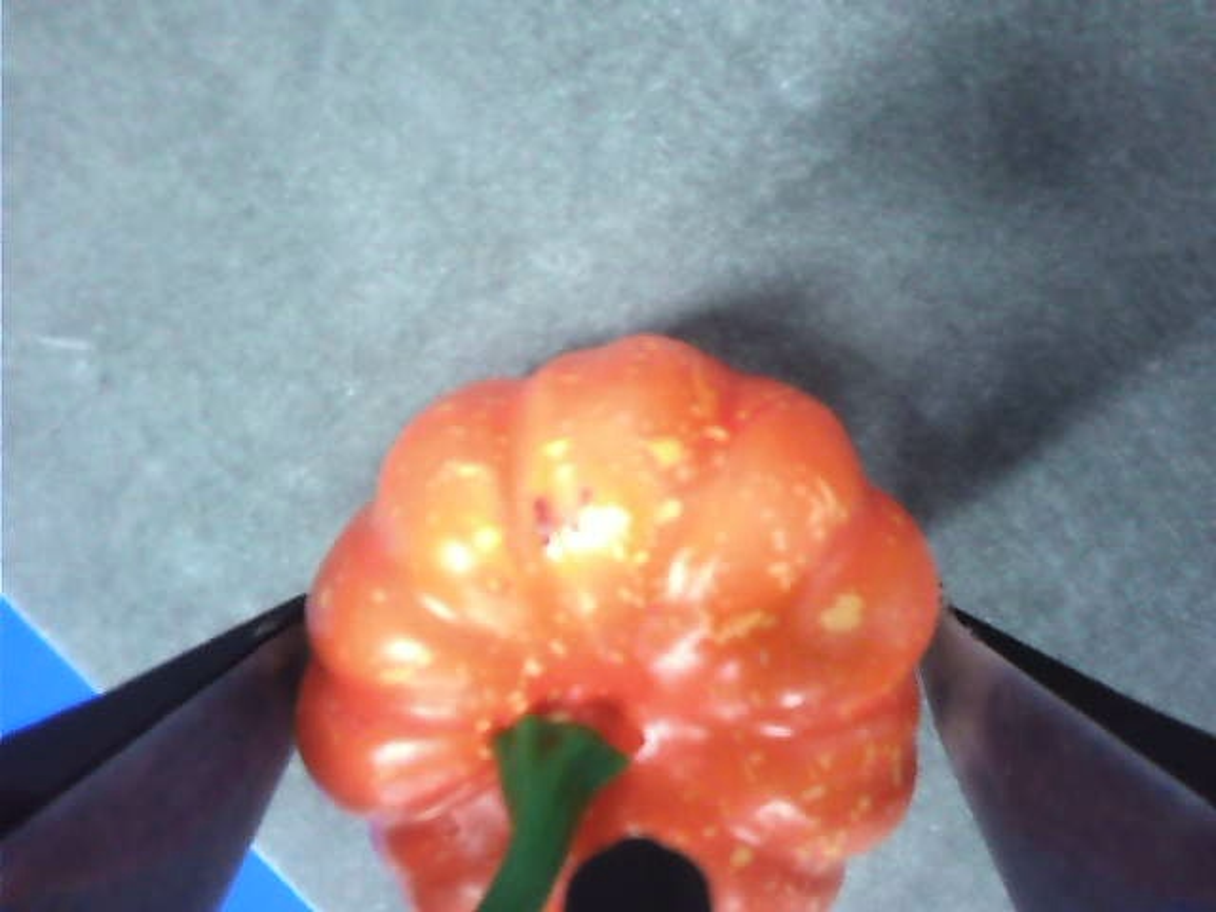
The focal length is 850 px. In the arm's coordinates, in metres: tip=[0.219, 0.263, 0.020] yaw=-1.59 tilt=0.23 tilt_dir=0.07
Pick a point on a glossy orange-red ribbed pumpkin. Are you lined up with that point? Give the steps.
Glossy orange-red ribbed pumpkin: at (616, 610)
Spot straight below the gripper: (622, 618)
Offset right in the picture ~ 0.001 m
Offset up in the picture ~ 0.016 m
Picture right, in the arm's axes = (cos(yaw), sin(yaw)) = (cos(-1.59), sin(-1.59)) = (-0.019, -1.000)
Picture up, in the arm's axes = (-sin(yaw), cos(yaw)) = (1.000, -0.019)
Move = offset right * picture right + offset up * picture up = 0.001 * (-0.019, -1.000) + 0.016 * (1.000, -0.019) = (0.016, -0.001) m
New position = tip + move = (0.219, 0.263) + (0.016, -0.001) = (0.235, 0.262) m
Length of the move = sqrt(0.016**2 + (-0.001)**2) = 0.016 m
Lined up (within 0.02 m)? 0.016 < 0.02, so yes
